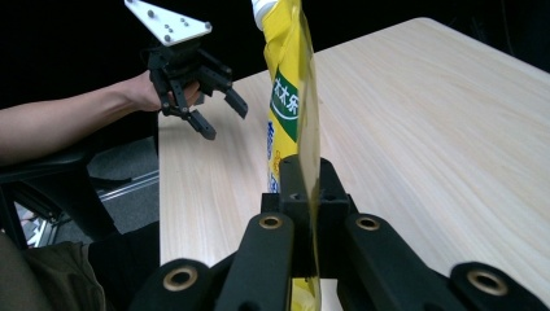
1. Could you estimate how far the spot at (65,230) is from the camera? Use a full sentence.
Measured from the camera, the spot at (65,230) is 1.370 meters away.
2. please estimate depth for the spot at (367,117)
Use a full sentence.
The scene depth at the spot at (367,117) is 0.431 meters.
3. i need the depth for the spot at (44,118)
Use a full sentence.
The z-distance from the camera to the spot at (44,118) is 0.430 meters.
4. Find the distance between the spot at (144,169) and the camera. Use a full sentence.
Looking through the camera, the spot at (144,169) is about 1.437 meters away.
